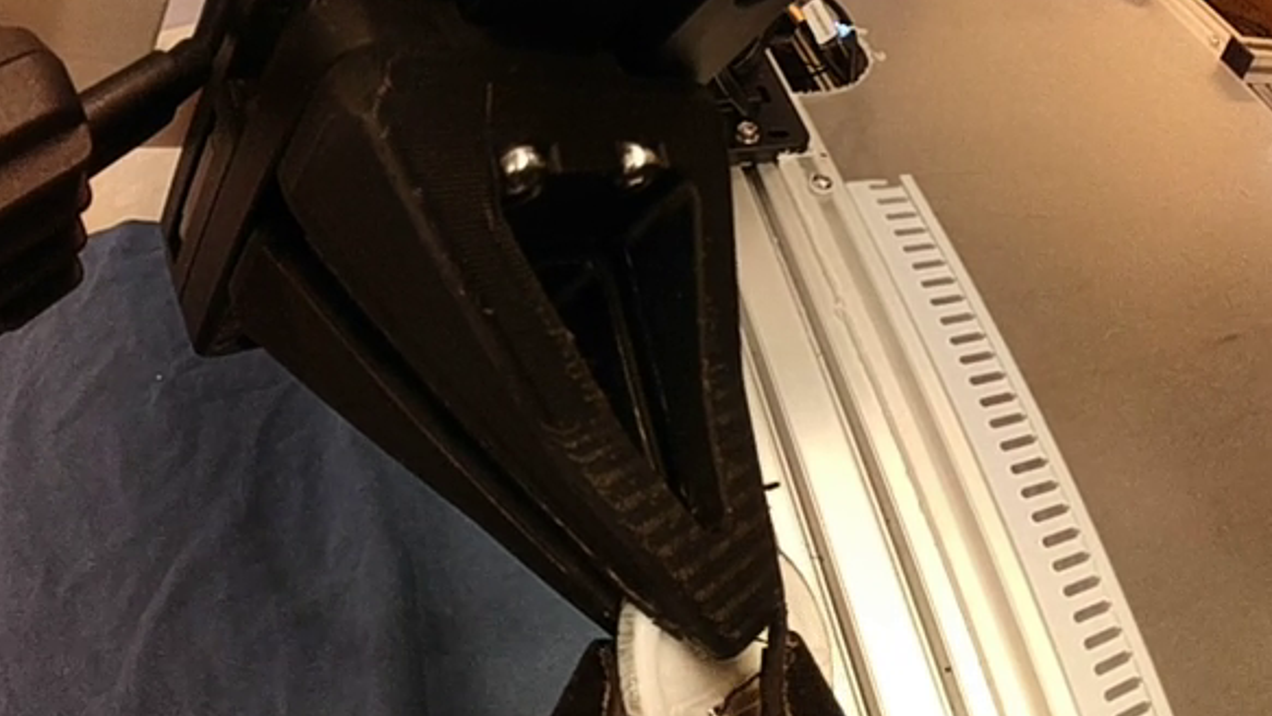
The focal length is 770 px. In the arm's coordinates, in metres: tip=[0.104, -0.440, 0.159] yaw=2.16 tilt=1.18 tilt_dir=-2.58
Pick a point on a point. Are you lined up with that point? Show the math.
Point: at (677, 693)
Spot straight below the gripper: (692, 664)
Offset right in the image ≈ -0.003 m
Offset up in the image ≈ -0.006 m
Image right, in the arm's axes = (cos(yaw), sin(yaw)) = (cos(2.16), sin(2.16)) = (-0.556, 0.831)
Image up, in the arm's axes = (-sin(yaw), cos(yaw)) = (-0.831, -0.556)
Move = offset right × image right + offset up × image up = -0.003 × (-0.556, 0.831) + (-0.006) × (-0.831, -0.556) = (0.007, 0.001) m
Goal = tip + move = (0.104, -0.440) + (0.007, 0.001) = (0.111, -0.439) m
Distance to move = √(0.007² + 0.001²) = 0.007 m
Lined up (within 0.02 m)? 0.007 < 0.02, so yes
